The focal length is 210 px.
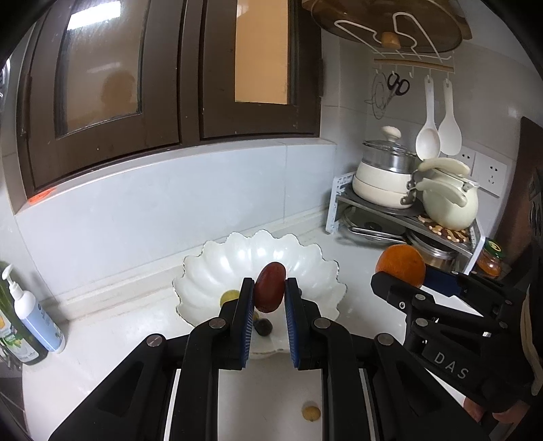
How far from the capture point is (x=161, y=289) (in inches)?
15.13

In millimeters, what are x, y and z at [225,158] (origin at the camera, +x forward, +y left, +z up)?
(375, 83, 138)

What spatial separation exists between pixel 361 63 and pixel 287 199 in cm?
47.5

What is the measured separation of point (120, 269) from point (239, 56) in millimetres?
524

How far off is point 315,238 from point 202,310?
36.0 cm

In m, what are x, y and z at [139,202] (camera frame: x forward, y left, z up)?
(0.310, 0.224, 0.050)

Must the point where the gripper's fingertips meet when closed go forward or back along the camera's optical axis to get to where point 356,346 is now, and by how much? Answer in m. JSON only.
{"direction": "back", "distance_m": 0.064}

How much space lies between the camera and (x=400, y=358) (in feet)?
0.166

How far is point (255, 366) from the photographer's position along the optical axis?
261 mm

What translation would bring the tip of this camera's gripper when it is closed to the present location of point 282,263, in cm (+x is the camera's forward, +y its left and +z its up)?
(30.6, -2.9, -3.4)

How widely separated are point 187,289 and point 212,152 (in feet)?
0.820

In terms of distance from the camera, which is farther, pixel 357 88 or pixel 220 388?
pixel 357 88

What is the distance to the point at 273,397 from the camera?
21.7 cm

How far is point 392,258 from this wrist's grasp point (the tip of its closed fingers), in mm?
94

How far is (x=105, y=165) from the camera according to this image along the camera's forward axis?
11.37 inches

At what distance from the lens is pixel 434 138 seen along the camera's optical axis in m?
0.347

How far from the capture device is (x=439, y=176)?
340 mm

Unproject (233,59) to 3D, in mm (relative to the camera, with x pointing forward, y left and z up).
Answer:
(337, 78, 372)

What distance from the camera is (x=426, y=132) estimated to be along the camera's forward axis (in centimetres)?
35.6

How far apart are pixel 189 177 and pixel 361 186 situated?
386 millimetres

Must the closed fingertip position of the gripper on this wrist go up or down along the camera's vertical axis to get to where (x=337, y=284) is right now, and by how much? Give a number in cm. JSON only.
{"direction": "down", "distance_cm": 5.7}

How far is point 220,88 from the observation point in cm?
35.8

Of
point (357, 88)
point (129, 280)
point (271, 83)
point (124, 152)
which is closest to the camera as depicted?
point (124, 152)

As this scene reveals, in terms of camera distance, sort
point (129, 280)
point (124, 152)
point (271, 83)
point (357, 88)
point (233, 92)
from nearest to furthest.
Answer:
1. point (124, 152)
2. point (129, 280)
3. point (233, 92)
4. point (271, 83)
5. point (357, 88)

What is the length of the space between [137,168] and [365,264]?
1.721 ft

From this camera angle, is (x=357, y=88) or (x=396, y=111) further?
(x=357, y=88)

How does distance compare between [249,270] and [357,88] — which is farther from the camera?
[357,88]
